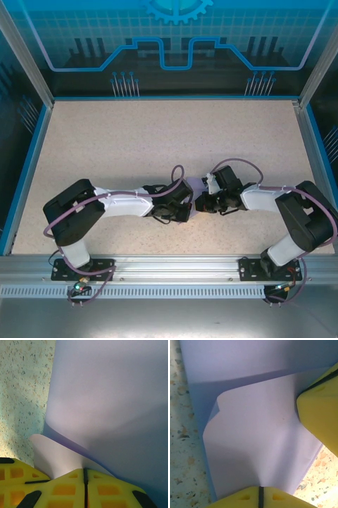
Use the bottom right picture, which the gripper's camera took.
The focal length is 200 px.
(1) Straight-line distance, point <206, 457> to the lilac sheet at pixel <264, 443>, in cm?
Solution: Approximately 2.6 cm
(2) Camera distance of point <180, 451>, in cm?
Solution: Approximately 8.0 cm
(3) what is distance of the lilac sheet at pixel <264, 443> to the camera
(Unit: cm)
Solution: Approximately 8.9 cm
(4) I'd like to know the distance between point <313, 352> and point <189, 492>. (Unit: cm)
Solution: Approximately 8.4 cm
